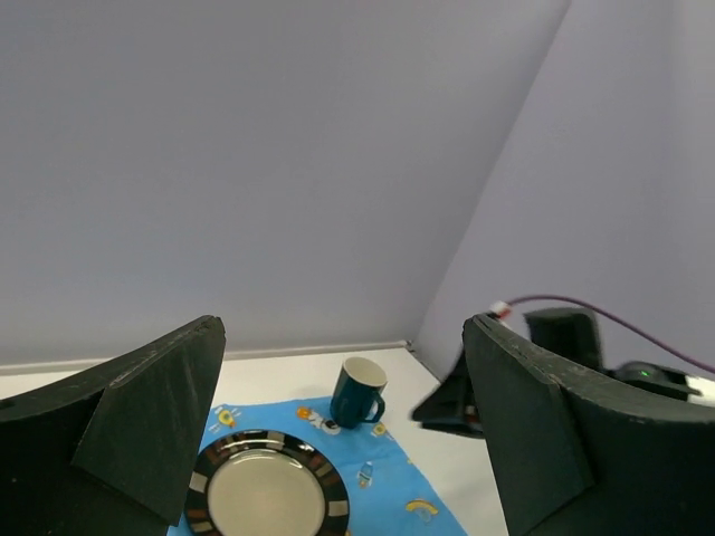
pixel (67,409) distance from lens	7 cm.
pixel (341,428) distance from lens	77 cm.
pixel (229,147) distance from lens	67 cm.
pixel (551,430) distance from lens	8 cm.
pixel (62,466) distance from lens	7 cm.
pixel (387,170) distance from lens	85 cm.
